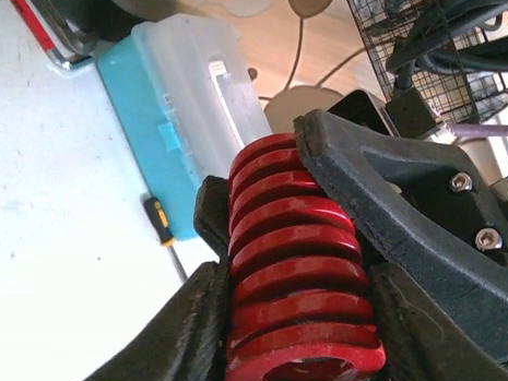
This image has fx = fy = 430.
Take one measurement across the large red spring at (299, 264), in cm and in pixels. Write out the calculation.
True span ~ 2.7 cm
Edge pixels: (232, 264), (361, 264)
Span in pixels = 361 - 232 = 129 px
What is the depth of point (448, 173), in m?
0.129
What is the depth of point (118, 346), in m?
0.405
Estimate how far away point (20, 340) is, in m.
0.329
